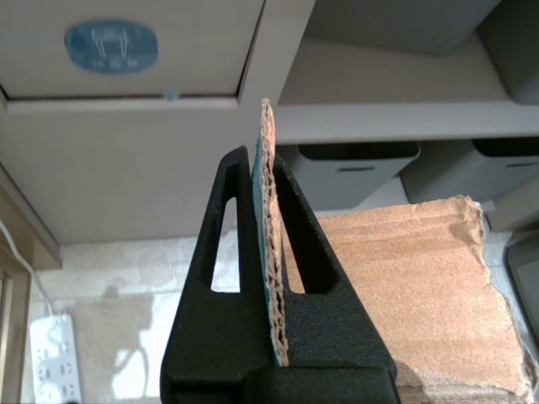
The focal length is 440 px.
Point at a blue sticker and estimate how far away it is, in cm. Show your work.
Position in the image: (111, 46)
Opposite edges: (65, 46), (157, 46)
Apparent size = 157 - 65 = 92 px
Physical size ≈ 9.9 cm
Distance from the camera = focal length * physical size / apparent size = 440 * 9.9 / 92 = 47.3 cm
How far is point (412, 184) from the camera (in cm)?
111.1
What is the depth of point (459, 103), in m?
0.79
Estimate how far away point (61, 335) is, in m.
0.96
